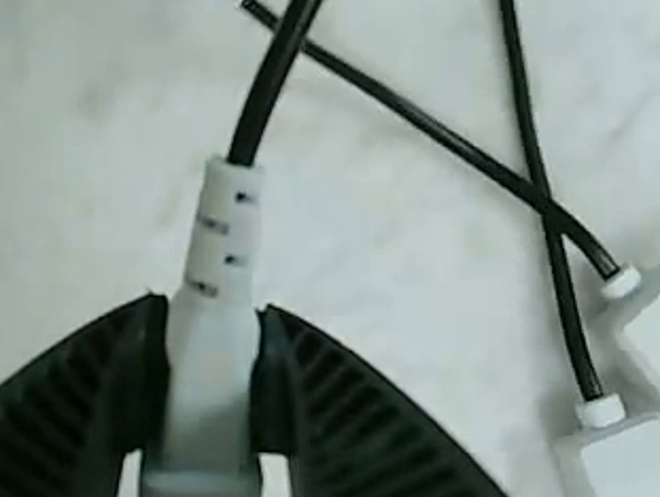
**Between point (113, 255) and the two-prong plug near (196, 430), how far is it (centimetres)?**
15.1 cm

**How far back from the lens is point (113, 255) (centimetres)?**
26.4 cm

**Camera-to-point (56, 279) range (centimetres)?**
26.2 cm

